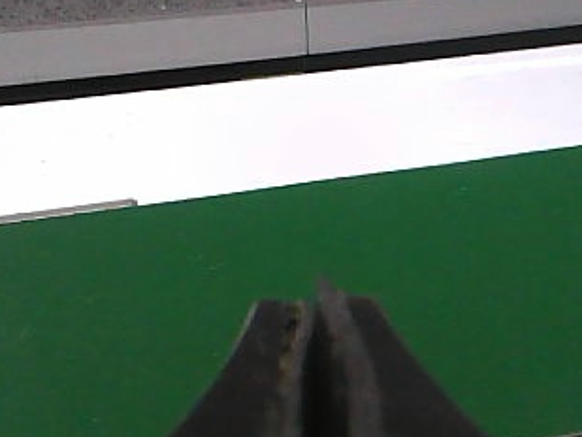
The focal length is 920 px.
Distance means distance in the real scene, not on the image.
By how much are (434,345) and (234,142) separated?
24.1cm

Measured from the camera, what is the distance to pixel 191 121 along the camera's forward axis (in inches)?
22.74

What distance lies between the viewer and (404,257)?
0.392 m

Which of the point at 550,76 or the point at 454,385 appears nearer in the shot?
the point at 454,385

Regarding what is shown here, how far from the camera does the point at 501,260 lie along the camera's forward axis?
387mm

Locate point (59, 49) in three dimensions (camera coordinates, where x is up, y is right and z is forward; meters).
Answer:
(0.107, -0.147, 0.584)

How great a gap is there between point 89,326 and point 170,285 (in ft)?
0.119

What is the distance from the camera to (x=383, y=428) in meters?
0.084

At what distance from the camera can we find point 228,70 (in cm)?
61.2

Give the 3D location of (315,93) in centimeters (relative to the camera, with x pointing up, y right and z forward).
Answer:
(8.1, 1.6, 59.3)

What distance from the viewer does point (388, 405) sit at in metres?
0.089

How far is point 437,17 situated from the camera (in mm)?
600

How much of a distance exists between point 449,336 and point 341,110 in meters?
0.248

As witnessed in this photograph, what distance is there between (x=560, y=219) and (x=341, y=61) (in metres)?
0.253

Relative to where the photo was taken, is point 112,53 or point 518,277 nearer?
point 518,277

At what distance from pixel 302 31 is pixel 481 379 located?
1.034 feet

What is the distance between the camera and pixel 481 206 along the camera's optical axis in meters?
0.411

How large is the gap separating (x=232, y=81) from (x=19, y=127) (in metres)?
0.138

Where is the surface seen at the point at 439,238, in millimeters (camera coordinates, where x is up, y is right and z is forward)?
(-8, 64, 398)

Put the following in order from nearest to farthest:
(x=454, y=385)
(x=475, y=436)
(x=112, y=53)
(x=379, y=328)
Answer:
(x=475, y=436) → (x=379, y=328) → (x=454, y=385) → (x=112, y=53)

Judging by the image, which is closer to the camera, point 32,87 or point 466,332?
point 466,332

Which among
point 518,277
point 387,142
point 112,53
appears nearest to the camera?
point 518,277

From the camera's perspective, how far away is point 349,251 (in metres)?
0.395
